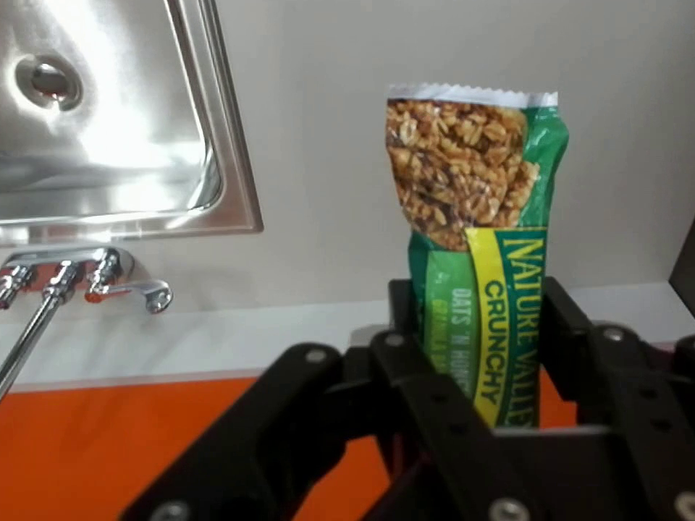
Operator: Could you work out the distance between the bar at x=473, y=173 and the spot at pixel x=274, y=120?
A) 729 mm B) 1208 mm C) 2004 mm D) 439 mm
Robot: D
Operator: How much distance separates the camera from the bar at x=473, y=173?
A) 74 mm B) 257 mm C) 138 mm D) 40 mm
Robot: C
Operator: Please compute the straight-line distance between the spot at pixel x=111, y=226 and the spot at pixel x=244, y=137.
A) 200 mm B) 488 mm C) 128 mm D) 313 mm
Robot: A
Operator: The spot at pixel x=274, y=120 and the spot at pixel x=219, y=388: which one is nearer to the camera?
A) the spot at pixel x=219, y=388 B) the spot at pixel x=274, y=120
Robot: B
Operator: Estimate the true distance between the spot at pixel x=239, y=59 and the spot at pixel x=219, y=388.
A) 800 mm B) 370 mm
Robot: B
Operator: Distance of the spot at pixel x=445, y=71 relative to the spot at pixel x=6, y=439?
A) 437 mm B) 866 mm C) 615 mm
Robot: C
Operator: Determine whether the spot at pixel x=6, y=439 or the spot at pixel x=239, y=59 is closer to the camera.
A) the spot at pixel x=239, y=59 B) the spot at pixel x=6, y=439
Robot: A
